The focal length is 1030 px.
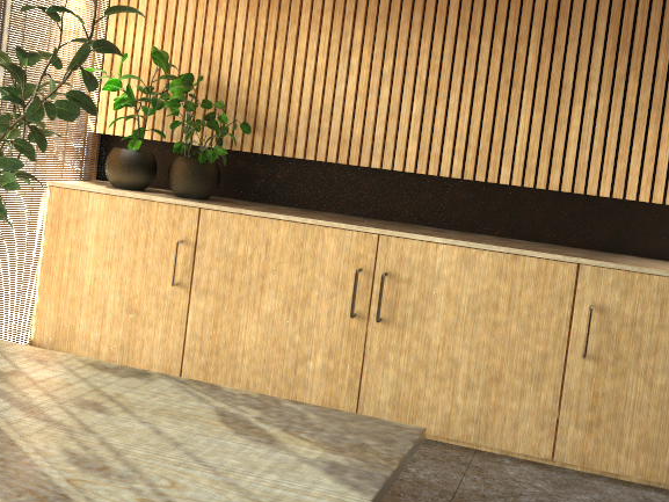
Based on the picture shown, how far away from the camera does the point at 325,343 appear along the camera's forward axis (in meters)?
6.72

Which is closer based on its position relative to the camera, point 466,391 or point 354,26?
point 466,391

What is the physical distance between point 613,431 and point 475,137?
2.07m

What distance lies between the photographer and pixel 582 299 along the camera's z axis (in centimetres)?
630

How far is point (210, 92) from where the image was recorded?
745 centimetres

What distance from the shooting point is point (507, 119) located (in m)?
7.13

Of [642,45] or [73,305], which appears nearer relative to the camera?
[642,45]

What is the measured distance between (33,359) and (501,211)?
4.37 meters

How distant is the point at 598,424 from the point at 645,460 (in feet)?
1.05

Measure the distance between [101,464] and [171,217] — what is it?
4.52m

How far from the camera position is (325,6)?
7186 millimetres

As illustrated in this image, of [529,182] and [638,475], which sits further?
[529,182]

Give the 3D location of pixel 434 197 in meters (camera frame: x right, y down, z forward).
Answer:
(0.70, -0.38, 7.29)

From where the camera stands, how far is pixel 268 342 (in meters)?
6.82

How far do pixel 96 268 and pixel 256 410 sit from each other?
4.18 metres

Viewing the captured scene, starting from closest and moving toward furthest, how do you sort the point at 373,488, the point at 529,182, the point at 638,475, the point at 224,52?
the point at 373,488 < the point at 638,475 < the point at 529,182 < the point at 224,52

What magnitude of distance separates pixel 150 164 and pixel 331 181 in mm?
1313

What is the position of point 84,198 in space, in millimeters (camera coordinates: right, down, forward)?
(-1756, -363, 7101)

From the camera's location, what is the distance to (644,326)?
622 cm

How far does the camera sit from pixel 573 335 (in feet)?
20.8

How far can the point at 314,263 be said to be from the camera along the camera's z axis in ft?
22.0

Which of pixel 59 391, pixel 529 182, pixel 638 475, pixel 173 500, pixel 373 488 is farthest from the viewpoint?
pixel 529 182

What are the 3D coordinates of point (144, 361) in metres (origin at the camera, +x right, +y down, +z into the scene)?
(-1.31, 0.76, 7.06)
